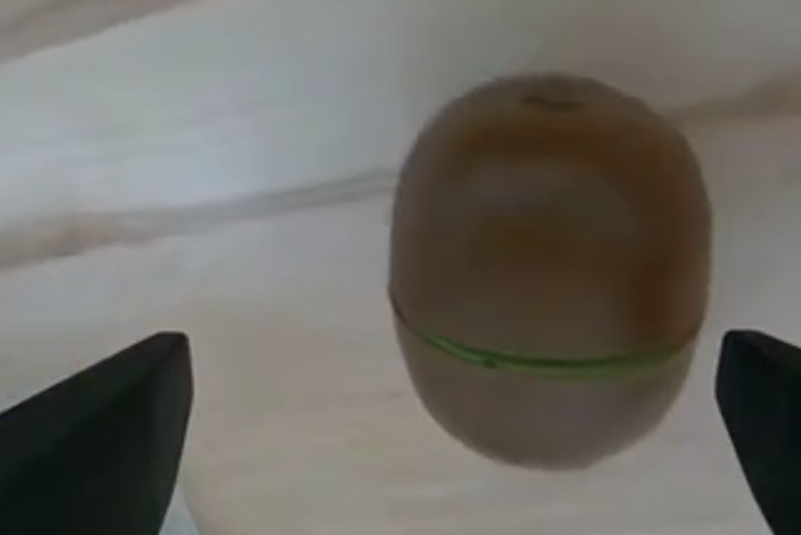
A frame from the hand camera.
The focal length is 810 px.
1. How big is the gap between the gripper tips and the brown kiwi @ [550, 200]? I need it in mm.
Approx. 28 mm.
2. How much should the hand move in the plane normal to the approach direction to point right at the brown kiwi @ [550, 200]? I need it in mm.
Right: 13 mm and up: 20 mm.
